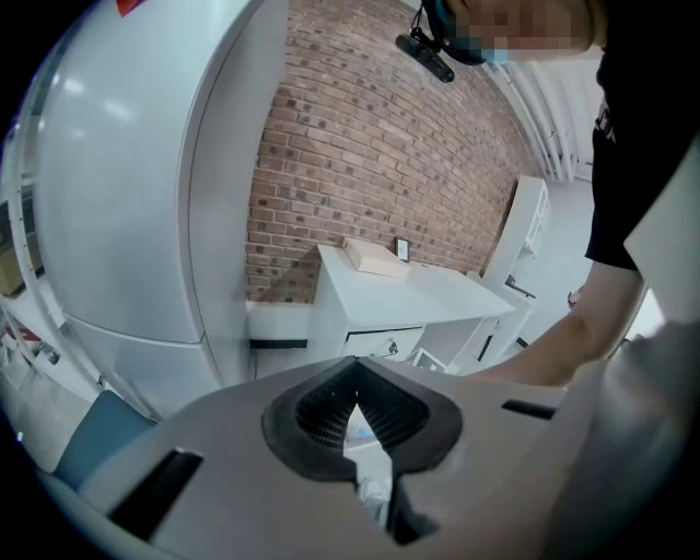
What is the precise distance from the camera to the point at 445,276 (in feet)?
3.409

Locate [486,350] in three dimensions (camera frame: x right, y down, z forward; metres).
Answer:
(1.427, 0.780, 1.409)

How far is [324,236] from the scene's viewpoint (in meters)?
0.850

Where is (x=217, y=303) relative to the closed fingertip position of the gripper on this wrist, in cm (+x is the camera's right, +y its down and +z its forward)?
(-37.0, 1.5, 25.6)

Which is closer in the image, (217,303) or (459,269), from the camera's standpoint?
(217,303)

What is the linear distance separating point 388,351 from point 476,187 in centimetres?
139.3

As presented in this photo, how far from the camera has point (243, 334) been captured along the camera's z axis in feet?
2.352

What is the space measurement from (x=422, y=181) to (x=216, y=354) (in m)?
1.240

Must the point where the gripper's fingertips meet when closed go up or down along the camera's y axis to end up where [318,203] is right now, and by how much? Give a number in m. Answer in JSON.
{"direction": "up", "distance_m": 0.417}

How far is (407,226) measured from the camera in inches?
39.35

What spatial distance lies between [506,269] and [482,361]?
1.074m

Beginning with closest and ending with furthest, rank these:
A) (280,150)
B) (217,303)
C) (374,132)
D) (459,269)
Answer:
(217,303) → (280,150) → (374,132) → (459,269)

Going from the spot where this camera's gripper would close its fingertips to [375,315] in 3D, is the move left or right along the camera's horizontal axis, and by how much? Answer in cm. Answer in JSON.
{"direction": "right", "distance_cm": 5.2}

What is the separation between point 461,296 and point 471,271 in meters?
0.946

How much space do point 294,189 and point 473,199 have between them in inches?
51.80

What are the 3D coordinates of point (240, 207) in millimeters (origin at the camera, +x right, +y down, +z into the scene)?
(-392, -246, 483)

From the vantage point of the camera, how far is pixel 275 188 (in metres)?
0.658

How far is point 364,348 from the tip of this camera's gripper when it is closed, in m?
0.425

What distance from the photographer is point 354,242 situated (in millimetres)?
831

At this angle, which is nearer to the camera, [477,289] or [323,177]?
[323,177]

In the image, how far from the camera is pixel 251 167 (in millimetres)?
494

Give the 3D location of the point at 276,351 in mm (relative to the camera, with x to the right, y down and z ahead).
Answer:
(-510, 489, 986)

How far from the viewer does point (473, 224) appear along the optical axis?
121.3cm

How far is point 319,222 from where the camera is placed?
0.806 m

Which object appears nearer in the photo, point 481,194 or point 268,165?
point 268,165

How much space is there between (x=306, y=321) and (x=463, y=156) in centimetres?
155.9

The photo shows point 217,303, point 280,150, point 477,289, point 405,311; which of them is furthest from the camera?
point 477,289
